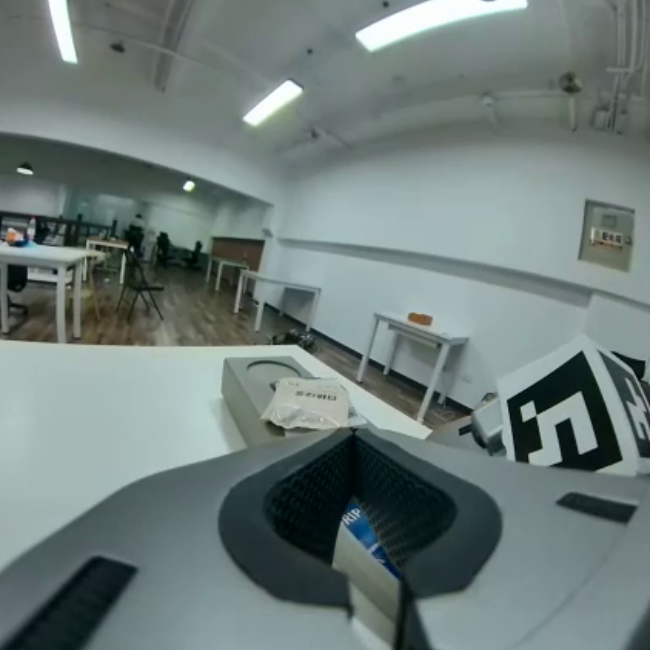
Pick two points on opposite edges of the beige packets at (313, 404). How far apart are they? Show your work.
Physical size ≈ 8.7 cm
Edges: (269, 402), (350, 406)
Size in pixels = √((350 − 269)² + (406 − 402)²) = 81 px
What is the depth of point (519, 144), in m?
1.71
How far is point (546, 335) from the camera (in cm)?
168.1
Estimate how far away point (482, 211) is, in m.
2.01
